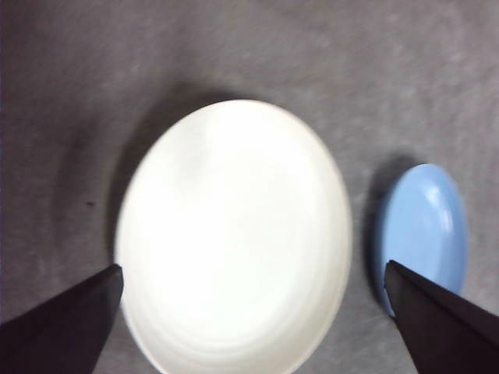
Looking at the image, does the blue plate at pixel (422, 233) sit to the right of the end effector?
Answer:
yes
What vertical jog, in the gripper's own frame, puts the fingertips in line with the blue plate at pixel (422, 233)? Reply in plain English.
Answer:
The up/down move of the end effector in its own frame that lines it up with the blue plate at pixel (422, 233) is 5.3 in down.
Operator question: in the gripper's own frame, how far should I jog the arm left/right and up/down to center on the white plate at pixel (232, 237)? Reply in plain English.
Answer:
Shift 0.7 in to the left and 2.3 in down.
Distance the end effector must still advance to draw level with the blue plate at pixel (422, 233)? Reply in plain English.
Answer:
Something like 11.1 in.
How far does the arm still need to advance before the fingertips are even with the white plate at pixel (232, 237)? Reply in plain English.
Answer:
Still 5.2 in.
